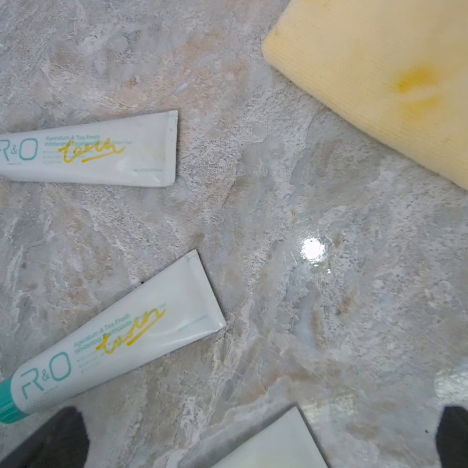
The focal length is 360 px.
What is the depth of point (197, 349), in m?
0.23
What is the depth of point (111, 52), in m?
0.28
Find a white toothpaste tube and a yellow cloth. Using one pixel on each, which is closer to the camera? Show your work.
White toothpaste tube: at (166, 315), depth ≈ 22.9 cm
Yellow cloth: at (462, 7), depth ≈ 19.2 cm
Depths: 19.2 < 22.9
Closer to the camera: yellow cloth
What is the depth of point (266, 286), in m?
0.23
